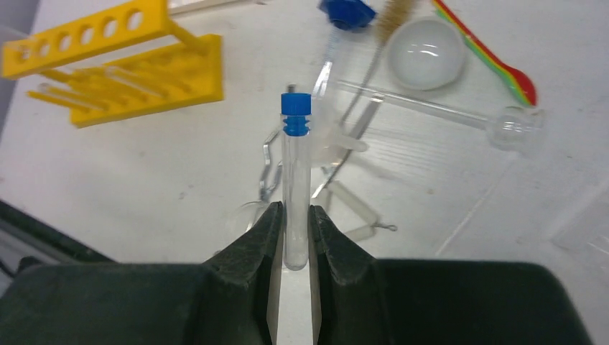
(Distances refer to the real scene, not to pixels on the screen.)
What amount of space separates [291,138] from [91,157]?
40.0cm

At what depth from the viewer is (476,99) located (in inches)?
10.62

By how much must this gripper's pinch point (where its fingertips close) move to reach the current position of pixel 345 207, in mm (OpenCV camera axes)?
(45, 15, 149)

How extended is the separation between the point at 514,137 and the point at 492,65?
0.065 metres

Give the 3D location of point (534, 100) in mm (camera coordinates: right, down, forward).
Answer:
(190, -58, 252)

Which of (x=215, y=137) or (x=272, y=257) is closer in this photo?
(x=272, y=257)

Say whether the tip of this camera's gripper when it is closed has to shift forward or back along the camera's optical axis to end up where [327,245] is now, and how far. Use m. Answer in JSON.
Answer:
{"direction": "back", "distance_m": 0.057}

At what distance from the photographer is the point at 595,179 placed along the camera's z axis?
237 millimetres

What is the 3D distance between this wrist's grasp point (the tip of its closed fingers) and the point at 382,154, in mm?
167

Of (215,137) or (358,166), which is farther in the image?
(215,137)

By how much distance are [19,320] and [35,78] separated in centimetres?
60.8

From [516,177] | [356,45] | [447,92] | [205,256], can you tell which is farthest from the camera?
[205,256]

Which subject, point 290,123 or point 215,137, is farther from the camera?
point 215,137

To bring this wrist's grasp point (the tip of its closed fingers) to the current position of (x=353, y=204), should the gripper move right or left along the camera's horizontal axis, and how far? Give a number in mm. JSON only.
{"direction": "right", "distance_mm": 51}

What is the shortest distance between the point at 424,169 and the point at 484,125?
62 mm

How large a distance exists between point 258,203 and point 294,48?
169mm

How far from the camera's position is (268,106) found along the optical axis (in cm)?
33.6

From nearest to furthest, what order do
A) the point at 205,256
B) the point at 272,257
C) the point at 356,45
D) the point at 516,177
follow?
1. the point at 272,257
2. the point at 516,177
3. the point at 356,45
4. the point at 205,256

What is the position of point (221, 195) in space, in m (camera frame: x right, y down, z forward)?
(-0.089, 0.026, 0.346)

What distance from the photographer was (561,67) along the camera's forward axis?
25.1cm

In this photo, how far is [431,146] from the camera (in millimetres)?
278

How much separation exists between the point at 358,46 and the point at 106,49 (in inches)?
9.81

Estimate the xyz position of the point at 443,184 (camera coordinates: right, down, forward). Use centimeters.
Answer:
(12.4, 1.1, 27.3)

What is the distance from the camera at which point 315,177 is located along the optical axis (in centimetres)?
31.0

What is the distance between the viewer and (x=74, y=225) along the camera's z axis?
1.374 feet

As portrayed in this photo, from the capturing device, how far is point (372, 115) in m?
0.298

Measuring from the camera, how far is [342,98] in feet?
1.014
